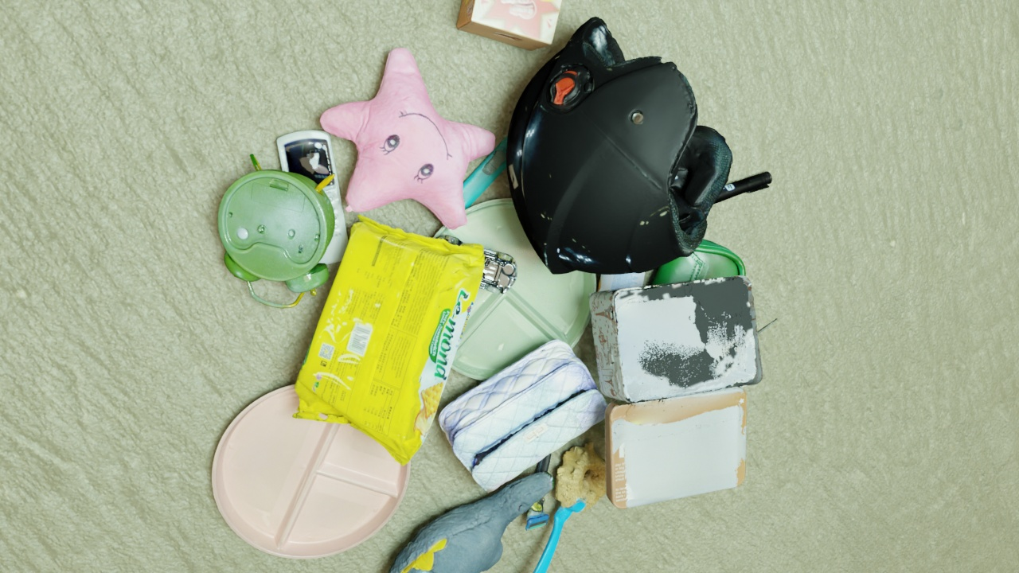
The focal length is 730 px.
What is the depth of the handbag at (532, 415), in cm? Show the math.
Edge pixels: (456, 457), (589, 370)
Physical span ≈ 19.4 cm
Span in the image = √((589 - 456)² + (457 - 370)²) = 159 px
Depth = focal length × physical span / span in the image = 730 × 19.4 / 159 = 89.1 cm
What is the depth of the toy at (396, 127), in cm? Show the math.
Edge pixels: (337, 105), (460, 226)
Physical span ≈ 19.0 cm
Span in the image = √((460 - 337)² + (226 - 105)²) = 173 px
Depth = focal length × physical span / span in the image = 730 × 19.0 / 173 = 80.2 cm
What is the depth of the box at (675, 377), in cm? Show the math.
Edge pixels: (672, 283), (672, 499)
Physical span ≈ 25.1 cm
Span in the image = 499 - 283 = 216 px
Depth = focal length × physical span / span in the image = 730 × 25.1 / 216 = 84.8 cm
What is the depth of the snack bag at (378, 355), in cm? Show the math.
Edge pixels: (479, 245), (398, 462)
Physical span ≈ 25.1 cm
Span in the image = √((479 - 398)² + (462 - 245)²) = 232 px
Depth = focal length × physical span / span in the image = 730 × 25.1 / 232 = 79.0 cm
